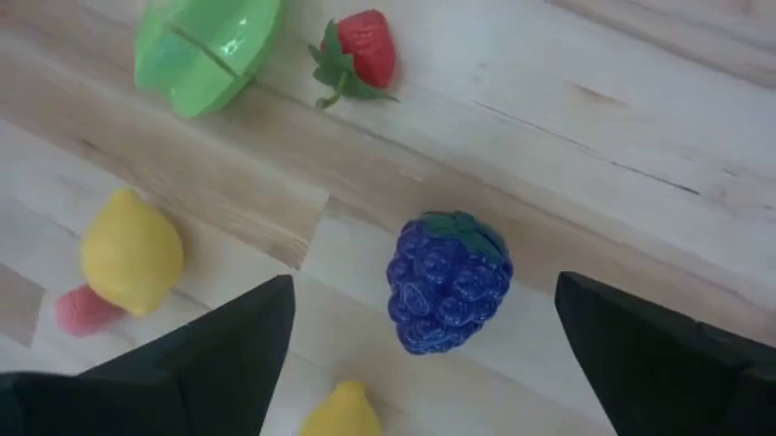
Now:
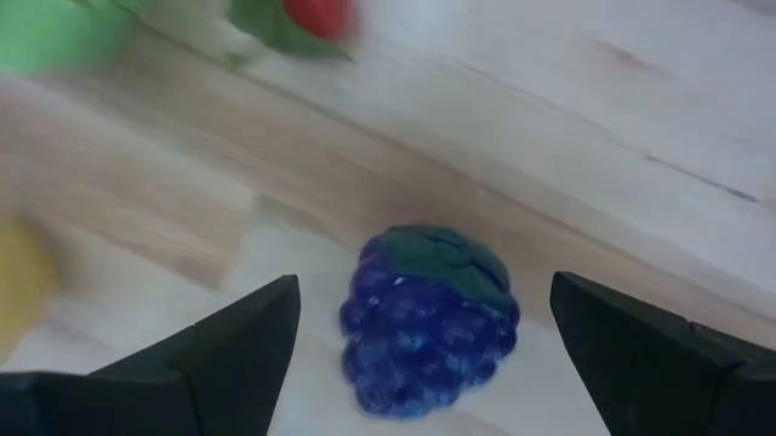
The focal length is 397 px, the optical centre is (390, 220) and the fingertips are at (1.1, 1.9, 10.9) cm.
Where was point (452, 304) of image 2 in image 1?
[463, 256]
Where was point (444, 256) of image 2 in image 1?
[459, 226]
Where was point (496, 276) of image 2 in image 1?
[496, 243]
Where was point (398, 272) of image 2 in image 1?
[427, 236]
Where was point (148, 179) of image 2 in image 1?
[253, 187]
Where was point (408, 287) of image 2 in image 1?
[433, 245]
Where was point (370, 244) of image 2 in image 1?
[408, 223]
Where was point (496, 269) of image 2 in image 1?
[497, 240]
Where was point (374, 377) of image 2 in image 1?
[411, 313]
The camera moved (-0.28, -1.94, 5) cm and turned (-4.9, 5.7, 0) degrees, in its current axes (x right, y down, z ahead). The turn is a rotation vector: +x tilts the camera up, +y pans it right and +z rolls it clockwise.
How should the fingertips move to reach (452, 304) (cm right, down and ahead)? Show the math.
Same point in image 1: (463, 256)
Lens distortion: small
Corrected for the turn = (463, 256) rotated by (4.9, -5.7, 0) degrees = (423, 222)
Disparity in y = 222 − 304 = -82 px
Pixels from centre = 222 − 220 = 2 px
Depth = (focal length × move down − pixels from centre × move ahead) ÷ disparity = (397 × (-1.94) − 2 × 5) ÷ (-82) = (-770.18 − 10) ÷ (-82) = -780.18 ÷ (-82) = 9.5 cm
Right of the camera = (x − centre x) × depth ÷ focal length = (452 − 390) × 9.5 ÷ 397 = 1.5 cm
Down from the camera = (y − centre y) × depth ÷ focal length = (304 − 220) × 9.5 ÷ 397 = 2.0 cm
Offset = (right, down, depth) − fingertips = (1.5, 2.0, 9.5) − (1.1, 1.9, 10.9) = (0.4, 0.1, -1.4) cm
Between the fingers? yes
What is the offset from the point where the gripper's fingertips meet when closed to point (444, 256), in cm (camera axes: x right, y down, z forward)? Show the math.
Same point in image 1: (459, 226)
Lens distortion: small
Corrected for the turn = (459, 226) rotated by (4.9, -5.7, 0) degrees = (419, 192)
Disparity in y = 192 − 256 = -64 px
Pixels from centre = 192 − 220 = -28 px
Depth = (focal length × move down − pixels from centre × move ahead) ÷ disparity = (397 × (-1.94) − (-28) × 5) ÷ (-64) = (-770.18 − (-140)) ÷ (-64) = -630.18 ÷ (-64) = 9.8 cm
Right of the camera = (x − centre x) × depth ÷ focal length = (444 − 390) × 9.8 ÷ 397 = 1.3 cm
Down from the camera = (y − centre y) × depth ÷ focal length = (256 − 220) × 9.8 ÷ 397 = 0.9 cm
Offset = (right, down, depth) − fingertips = (1.3, 0.9, 9.8) − (1.1, 1.9, 10.9) = (0.2, -1.0, -1.1) cm
Between the fingers? maybe
